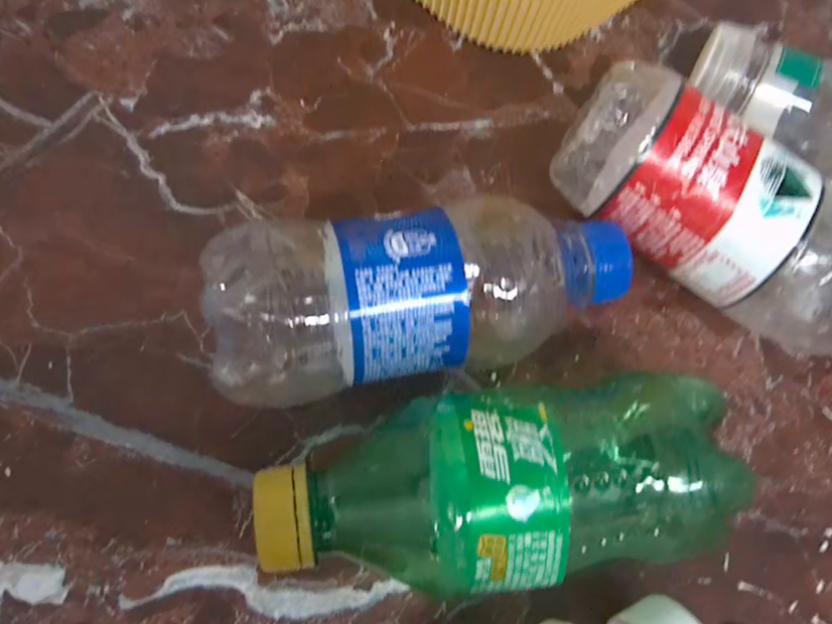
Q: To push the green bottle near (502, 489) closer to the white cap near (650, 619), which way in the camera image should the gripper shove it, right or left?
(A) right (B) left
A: (A) right
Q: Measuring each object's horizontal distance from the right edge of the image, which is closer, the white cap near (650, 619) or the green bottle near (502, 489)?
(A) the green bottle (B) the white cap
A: (B) the white cap
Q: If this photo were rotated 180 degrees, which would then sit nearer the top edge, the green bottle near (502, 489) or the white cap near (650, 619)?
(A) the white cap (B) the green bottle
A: (A) the white cap
